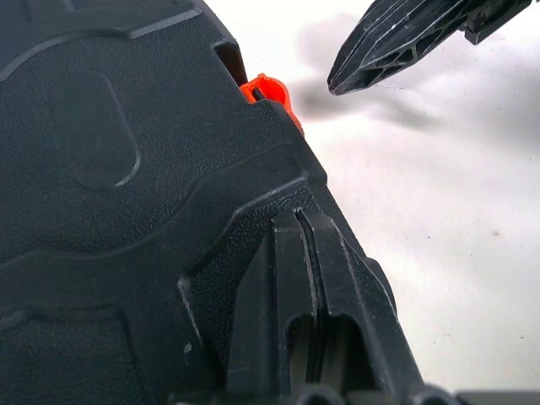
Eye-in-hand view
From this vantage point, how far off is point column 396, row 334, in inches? 2.4 inches
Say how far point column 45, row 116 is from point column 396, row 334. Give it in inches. 5.1 inches
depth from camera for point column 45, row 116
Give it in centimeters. 11.6 centimeters
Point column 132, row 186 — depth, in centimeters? 10.6 centimeters
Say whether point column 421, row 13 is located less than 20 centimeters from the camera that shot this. Yes
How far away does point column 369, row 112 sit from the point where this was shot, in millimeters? 185 millimeters
